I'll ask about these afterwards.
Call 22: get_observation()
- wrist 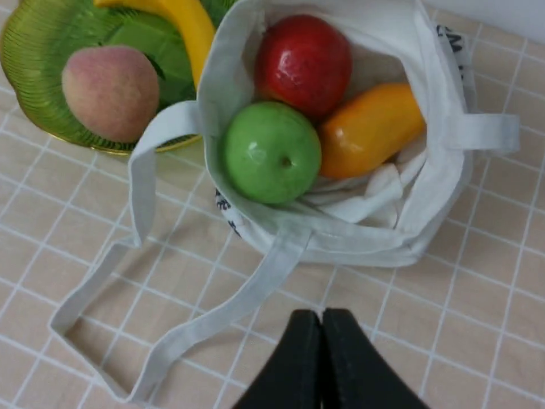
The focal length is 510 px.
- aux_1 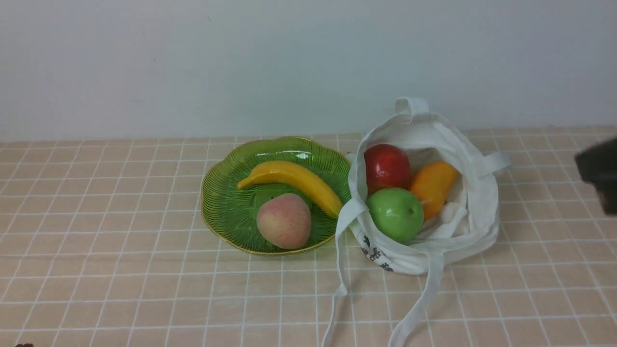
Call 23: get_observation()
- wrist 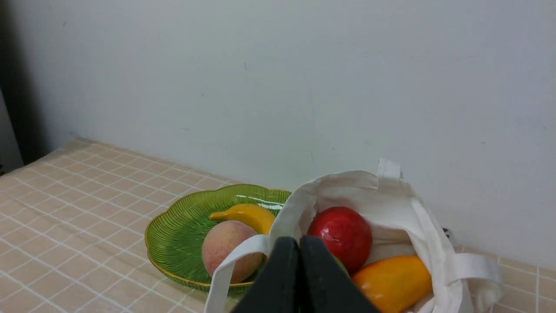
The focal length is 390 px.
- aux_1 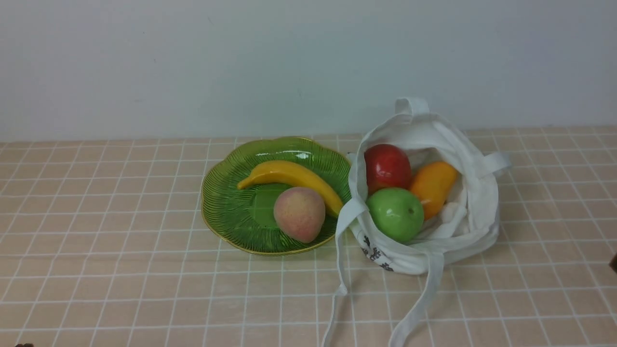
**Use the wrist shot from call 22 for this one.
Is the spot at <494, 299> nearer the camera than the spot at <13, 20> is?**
yes

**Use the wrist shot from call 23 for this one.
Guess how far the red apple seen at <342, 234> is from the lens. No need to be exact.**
The red apple seen at <342, 234> has a depth from the camera of 46 cm.

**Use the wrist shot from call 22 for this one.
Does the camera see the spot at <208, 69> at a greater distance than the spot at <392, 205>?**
no

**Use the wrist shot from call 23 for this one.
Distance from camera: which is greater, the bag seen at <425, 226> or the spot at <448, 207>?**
Measured from the camera, the farther of the bag seen at <425, 226> and the spot at <448, 207> is the spot at <448, 207>.

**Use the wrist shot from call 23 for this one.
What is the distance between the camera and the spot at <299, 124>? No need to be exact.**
Looking through the camera, the spot at <299, 124> is about 67 cm away.

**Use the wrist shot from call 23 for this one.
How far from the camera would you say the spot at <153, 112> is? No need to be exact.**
The depth of the spot at <153, 112> is 84 cm.

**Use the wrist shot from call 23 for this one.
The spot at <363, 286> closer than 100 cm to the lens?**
yes

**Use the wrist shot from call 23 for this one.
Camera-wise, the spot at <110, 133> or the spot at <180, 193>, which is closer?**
Depth-wise, of the spot at <110, 133> and the spot at <180, 193>, the nearer is the spot at <180, 193>.

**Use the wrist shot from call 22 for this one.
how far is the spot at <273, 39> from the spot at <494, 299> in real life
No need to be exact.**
The straight-line distance between the spot at <494, 299> and the spot at <273, 39> is 28 cm.

